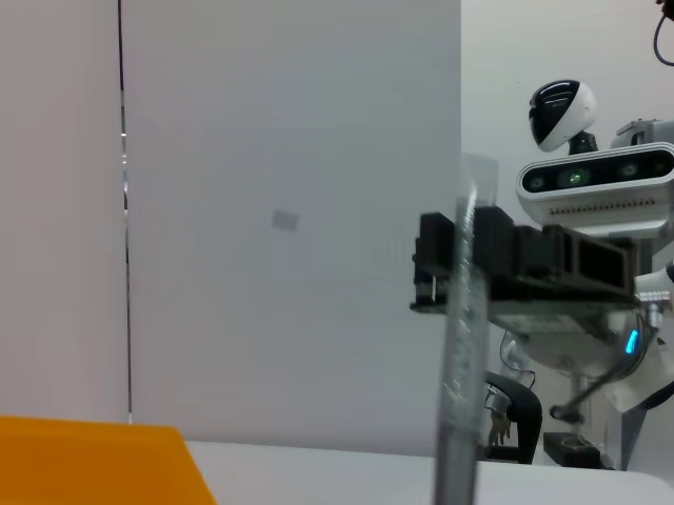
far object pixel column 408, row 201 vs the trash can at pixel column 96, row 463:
pixel column 408, row 201
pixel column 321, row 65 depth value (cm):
73.5
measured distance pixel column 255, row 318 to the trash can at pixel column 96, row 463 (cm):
34.5
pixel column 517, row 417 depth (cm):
118.6
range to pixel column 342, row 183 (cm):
73.7
